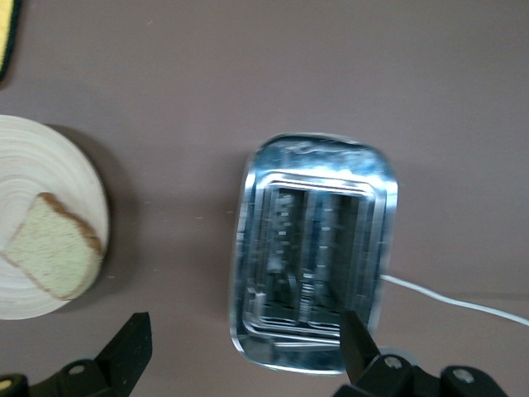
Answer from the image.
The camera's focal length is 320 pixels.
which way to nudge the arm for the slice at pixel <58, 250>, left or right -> Looks like left.
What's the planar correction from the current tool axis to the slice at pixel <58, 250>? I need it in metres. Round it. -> It's 0.29 metres left and 0.05 metres down.
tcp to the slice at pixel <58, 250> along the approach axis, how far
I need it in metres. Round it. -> 0.30 metres forward.
